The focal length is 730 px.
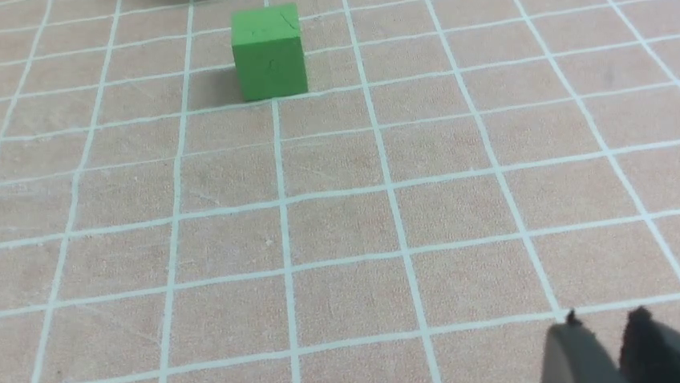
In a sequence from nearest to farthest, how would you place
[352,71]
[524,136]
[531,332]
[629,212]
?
[531,332] → [629,212] → [524,136] → [352,71]

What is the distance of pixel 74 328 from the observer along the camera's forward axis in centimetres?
28.2

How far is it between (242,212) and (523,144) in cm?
13.1

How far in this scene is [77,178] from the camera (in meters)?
0.349

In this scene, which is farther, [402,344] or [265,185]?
[265,185]

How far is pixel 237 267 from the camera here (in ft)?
0.978

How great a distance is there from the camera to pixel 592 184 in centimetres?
31.4

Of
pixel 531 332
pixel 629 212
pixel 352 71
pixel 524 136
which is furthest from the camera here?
pixel 352 71

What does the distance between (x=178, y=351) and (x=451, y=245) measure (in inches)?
4.54

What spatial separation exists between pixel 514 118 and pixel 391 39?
96mm

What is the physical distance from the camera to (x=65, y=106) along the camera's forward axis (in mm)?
395

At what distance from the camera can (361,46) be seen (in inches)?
16.13

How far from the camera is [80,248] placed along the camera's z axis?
31.4 cm

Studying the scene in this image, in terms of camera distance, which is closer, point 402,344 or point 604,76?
point 402,344

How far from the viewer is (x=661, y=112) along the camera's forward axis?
0.343m

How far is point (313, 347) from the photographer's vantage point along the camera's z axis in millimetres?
266

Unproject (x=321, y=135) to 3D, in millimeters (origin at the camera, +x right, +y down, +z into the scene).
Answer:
(-9, -28, 356)

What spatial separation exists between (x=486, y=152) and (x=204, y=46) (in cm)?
18.5

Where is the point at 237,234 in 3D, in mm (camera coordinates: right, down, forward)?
(-44, 18, 312)

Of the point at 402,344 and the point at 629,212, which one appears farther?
the point at 629,212

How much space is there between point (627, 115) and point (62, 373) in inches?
10.58

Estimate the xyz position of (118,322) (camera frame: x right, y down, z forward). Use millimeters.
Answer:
(-87, 51, 282)

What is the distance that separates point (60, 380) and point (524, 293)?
17.6cm
